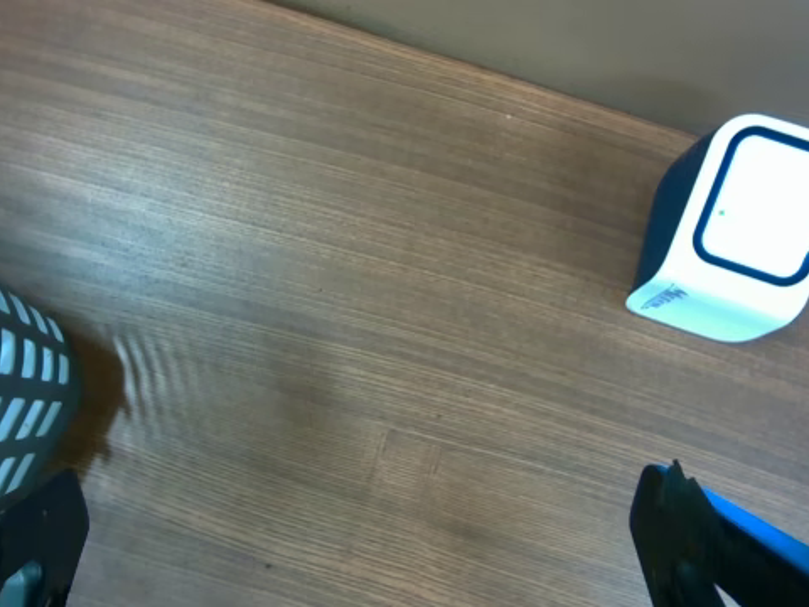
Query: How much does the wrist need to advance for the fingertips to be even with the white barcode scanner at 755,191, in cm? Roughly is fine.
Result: Approximately 25 centimeters.
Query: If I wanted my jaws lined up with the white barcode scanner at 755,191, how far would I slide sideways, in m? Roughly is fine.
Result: 0.24 meters to the right.
